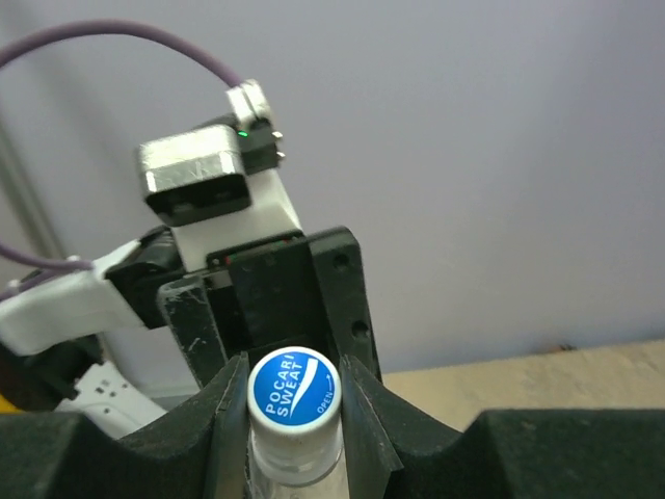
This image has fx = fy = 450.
The spot at (389, 165) sits 64 cm from the camera.
The spot at (450, 280) sits 75 cm from the camera.
The spot at (136, 338) sits 81 cm from the camera.
The spot at (232, 244) sits 22 cm from the camera.
The spot at (437, 358) sits 83 cm from the camera.
